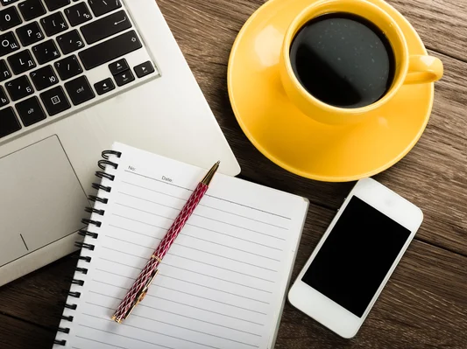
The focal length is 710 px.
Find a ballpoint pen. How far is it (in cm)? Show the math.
Position in the image: (162, 251)
Endpoints: (116, 321), (218, 162)
Apparent size = √((218 − 116)² + (321 − 162)²) = 189 px
True size ≈ 13.6 cm
Depth = focal length × true size ÷ apparent size = 710 × 13.6 ÷ 189 = 51.1 cm
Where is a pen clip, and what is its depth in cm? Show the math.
Position in the image: (141, 294)
Endpoints: (123, 319), (158, 269)
Apparent size = √((158 − 123)² + (319 − 269)²) = 61 px
True size ≈ 4.4 cm
Depth = focal length × true size ÷ apparent size = 710 × 4.4 ÷ 61 = 51.2 cm
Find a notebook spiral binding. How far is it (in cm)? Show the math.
Position in the image: (88, 234)
Endpoints: (59, 345), (111, 150)
Apparent size = √((111 − 59)² + (345 − 150)²) = 202 px
True size ≈ 14.6 cm
Depth = focal length × true size ÷ apparent size = 710 × 14.6 ÷ 202 = 51.3 cm
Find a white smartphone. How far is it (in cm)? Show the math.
Position in the image: (355, 257)
Endpoints: (318, 320), (393, 192)
Apparent size = √((393 − 318)² + (320 − 192)²) = 148 px
True size ≈ 11.6 cm
Depth = focal length × true size ÷ apparent size = 710 × 11.6 ÷ 148 = 55.6 cm
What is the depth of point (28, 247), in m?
0.516
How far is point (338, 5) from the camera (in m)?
0.505
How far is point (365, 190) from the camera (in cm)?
56.0
